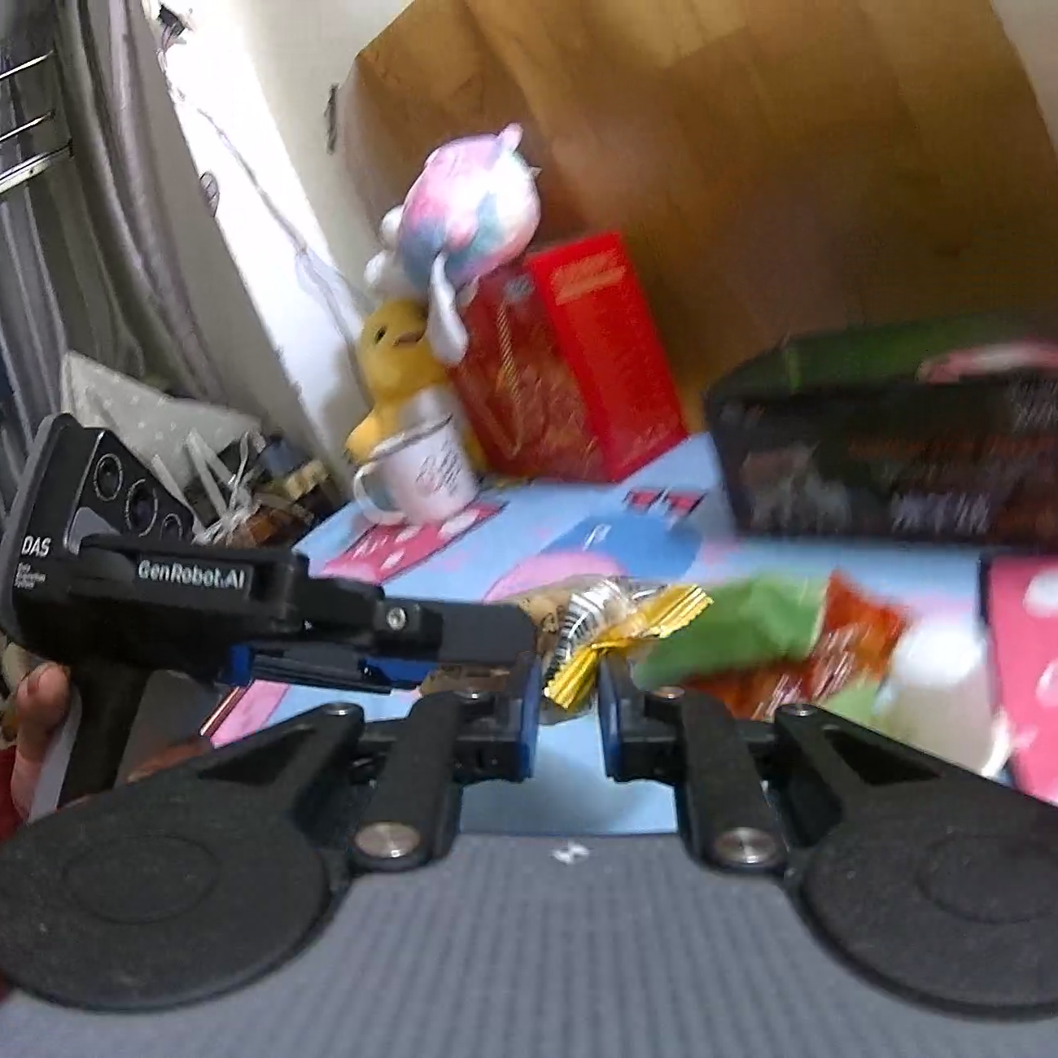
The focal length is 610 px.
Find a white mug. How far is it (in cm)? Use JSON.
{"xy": [425, 472], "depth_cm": 56.3}
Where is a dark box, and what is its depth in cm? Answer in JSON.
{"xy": [945, 431], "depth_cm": 22.3}
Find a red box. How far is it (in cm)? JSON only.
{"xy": [565, 387], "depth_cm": 47.6}
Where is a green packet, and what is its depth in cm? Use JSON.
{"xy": [764, 618], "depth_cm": 21.8}
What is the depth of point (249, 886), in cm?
4.5
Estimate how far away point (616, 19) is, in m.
0.37
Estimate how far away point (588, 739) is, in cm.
23.9
